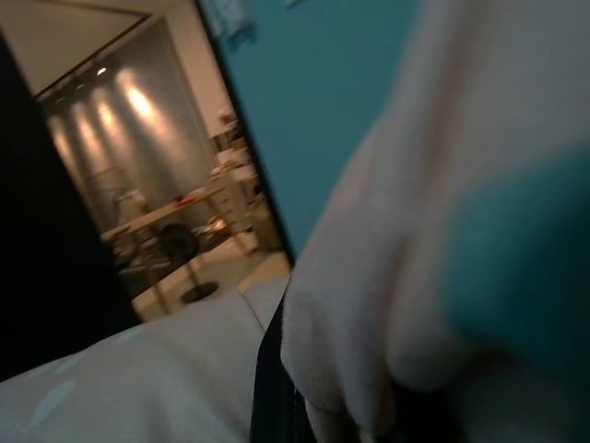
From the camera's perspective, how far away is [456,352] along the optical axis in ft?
0.21

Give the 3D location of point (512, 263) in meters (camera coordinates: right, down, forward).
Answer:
(0.036, 0.008, 0.061)

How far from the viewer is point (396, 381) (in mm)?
64

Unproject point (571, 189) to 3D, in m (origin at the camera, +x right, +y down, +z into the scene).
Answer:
(0.044, -0.004, 0.060)

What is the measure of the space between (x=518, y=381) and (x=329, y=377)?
0.110 feet

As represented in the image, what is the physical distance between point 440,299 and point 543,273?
1.7cm

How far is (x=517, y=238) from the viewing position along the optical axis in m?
0.06

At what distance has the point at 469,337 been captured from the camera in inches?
2.52

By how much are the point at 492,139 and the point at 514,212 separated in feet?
0.04

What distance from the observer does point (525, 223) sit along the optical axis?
0.199 ft

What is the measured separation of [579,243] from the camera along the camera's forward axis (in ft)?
0.20

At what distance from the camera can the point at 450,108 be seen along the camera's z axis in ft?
0.21

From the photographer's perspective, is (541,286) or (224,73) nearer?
(541,286)

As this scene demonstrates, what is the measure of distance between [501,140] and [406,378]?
0.142 feet

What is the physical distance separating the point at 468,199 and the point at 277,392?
0.05 meters

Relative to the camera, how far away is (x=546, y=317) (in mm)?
61

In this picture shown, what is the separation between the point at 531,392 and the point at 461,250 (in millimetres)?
28

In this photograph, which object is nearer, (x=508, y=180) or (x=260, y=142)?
(x=508, y=180)

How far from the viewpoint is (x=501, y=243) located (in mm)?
61

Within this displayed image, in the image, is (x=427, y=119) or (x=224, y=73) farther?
(x=224, y=73)

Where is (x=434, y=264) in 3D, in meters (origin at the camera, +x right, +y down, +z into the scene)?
(0.024, 0.008, 0.064)
